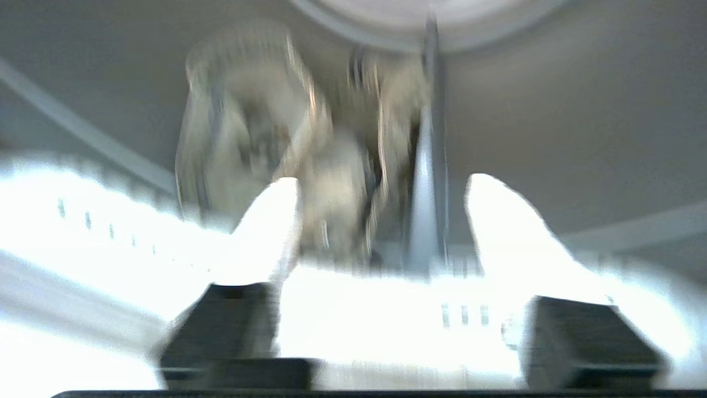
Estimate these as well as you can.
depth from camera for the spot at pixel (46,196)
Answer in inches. ~6.5 in
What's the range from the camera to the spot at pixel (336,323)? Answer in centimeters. ~18.2 cm
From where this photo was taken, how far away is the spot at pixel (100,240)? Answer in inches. ~6.6 in
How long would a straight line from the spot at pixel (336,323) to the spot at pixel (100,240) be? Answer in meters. ~0.119 m
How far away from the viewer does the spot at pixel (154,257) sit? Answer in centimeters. ~17.6 cm
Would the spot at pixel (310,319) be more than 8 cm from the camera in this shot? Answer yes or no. Yes
